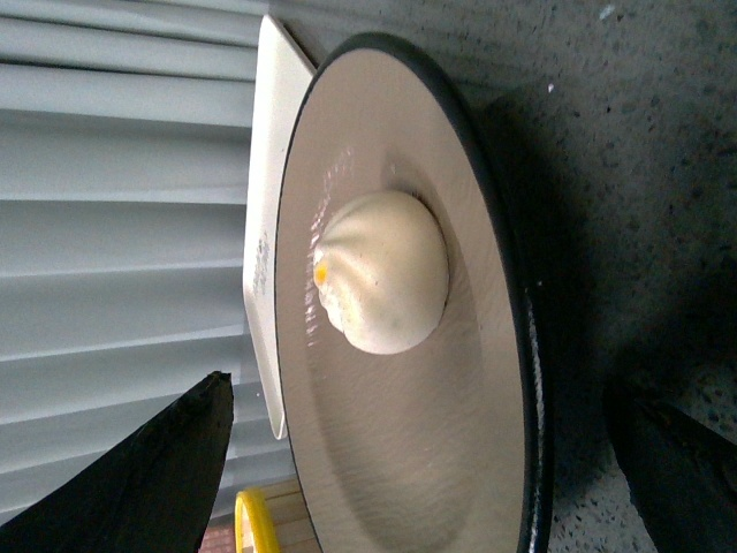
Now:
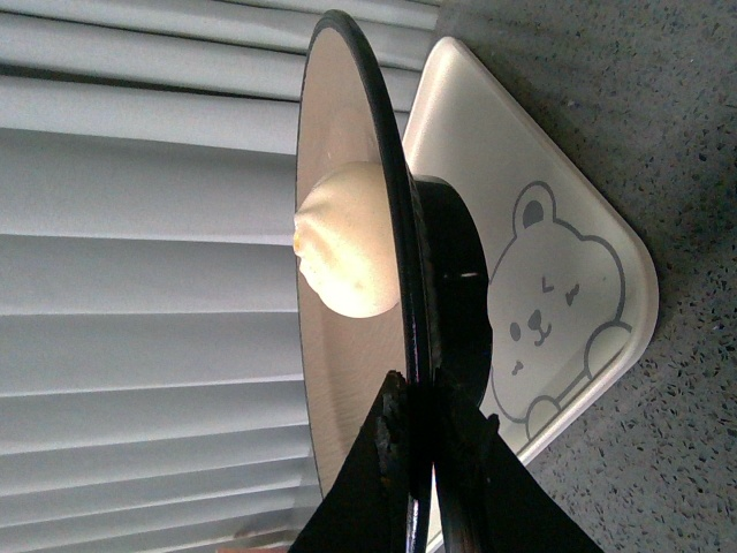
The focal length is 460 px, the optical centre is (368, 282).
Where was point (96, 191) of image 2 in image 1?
[6, 159]
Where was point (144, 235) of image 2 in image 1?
[53, 196]
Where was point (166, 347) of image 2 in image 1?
[85, 312]
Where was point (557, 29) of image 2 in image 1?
out of view
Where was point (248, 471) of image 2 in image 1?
hidden
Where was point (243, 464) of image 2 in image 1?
hidden
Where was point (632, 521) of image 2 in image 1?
hidden
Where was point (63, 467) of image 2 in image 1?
out of view
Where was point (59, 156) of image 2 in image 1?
out of view
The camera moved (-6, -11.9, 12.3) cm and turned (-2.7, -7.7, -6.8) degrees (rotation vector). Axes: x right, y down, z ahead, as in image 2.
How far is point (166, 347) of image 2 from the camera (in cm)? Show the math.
In image 1: (85, 312)
Lens distortion: small
Without the rotation = (85, 312) rotated by (2.7, 7.7, 6.8) degrees = (164, 261)
Parallax in y = 261 - 347 = -86 px
Pixels from centre = 261 - 282 = -21 px
Depth = (focal length * move down - pixels from centre * move ahead) / parallax = (460 * (-11.9) - (-21) * 12.3) / (-86) = (-5474 - (-258.3)) / (-86) = -5215.7 / (-86) = 60.6 cm
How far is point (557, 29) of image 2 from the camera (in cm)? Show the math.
In image 1: out of view, so can't triangulate
Depth ~ 21.8 cm
